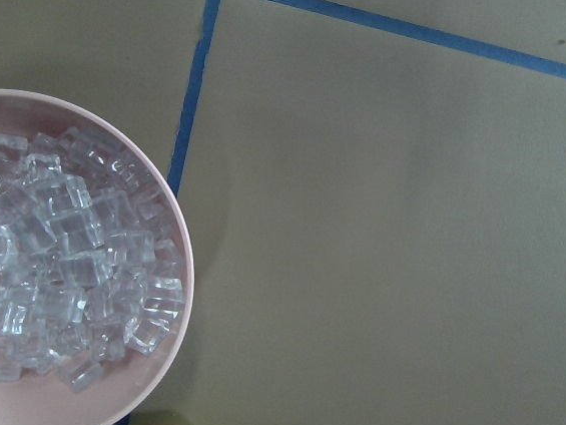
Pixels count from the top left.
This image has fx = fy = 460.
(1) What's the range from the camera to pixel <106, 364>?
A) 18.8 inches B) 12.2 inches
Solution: B
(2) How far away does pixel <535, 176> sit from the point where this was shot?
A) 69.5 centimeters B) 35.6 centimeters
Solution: B
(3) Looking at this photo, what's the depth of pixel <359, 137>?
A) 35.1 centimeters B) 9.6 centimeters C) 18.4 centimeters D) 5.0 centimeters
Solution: A
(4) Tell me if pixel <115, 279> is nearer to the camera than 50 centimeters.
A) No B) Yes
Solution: B
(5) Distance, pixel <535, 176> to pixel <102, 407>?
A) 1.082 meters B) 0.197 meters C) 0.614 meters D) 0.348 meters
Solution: D
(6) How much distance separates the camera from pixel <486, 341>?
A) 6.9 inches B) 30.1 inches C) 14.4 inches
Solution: C
